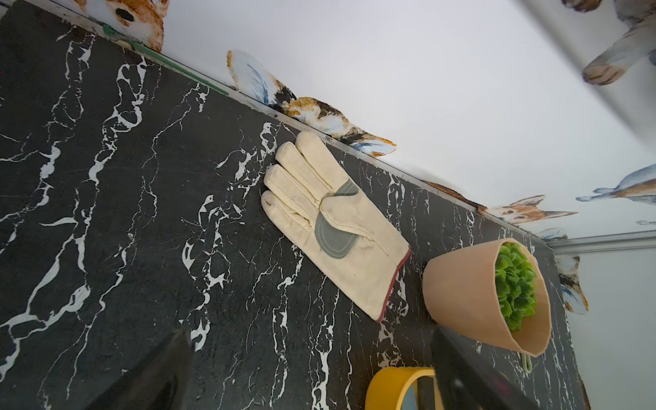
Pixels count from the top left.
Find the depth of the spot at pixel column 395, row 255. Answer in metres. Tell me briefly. Estimated at 0.400 meters.
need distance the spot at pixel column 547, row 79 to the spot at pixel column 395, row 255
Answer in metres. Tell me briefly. About 0.272 meters apart.
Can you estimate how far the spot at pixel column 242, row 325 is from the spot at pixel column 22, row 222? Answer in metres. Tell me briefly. About 0.208 meters apart.
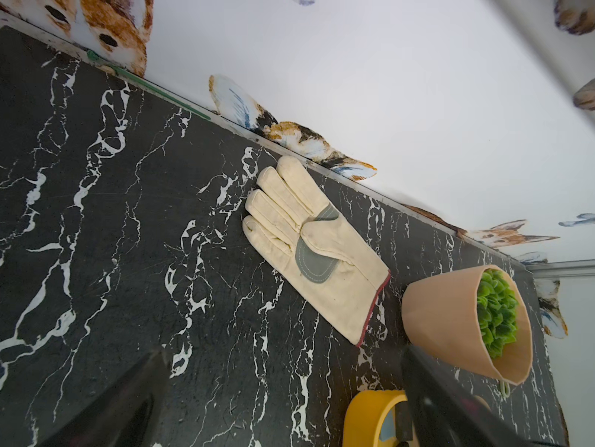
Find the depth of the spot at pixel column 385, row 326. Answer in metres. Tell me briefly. Estimated at 0.395 meters.
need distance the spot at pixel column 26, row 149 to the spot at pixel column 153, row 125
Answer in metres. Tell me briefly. About 0.113 meters apart.
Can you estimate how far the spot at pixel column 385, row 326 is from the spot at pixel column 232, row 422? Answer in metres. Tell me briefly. About 0.247 meters apart.
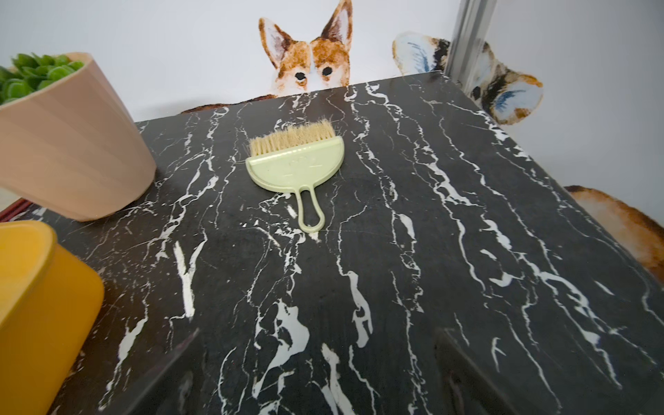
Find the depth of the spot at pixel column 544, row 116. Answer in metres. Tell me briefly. Estimated at 0.283 meters.
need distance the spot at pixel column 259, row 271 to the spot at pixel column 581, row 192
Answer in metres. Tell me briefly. About 0.335 meters apart.
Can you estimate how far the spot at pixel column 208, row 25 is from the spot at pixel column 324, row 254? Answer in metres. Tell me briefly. About 0.372 meters apart.
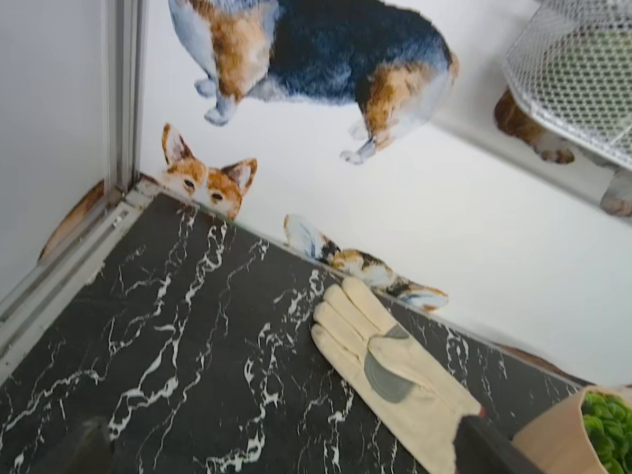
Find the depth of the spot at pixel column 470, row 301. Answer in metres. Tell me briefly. Estimated at 0.592 meters.
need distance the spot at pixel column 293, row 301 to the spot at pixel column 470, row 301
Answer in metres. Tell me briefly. About 0.296 meters apart.
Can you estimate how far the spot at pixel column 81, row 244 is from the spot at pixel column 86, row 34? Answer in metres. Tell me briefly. About 0.235 meters apart.
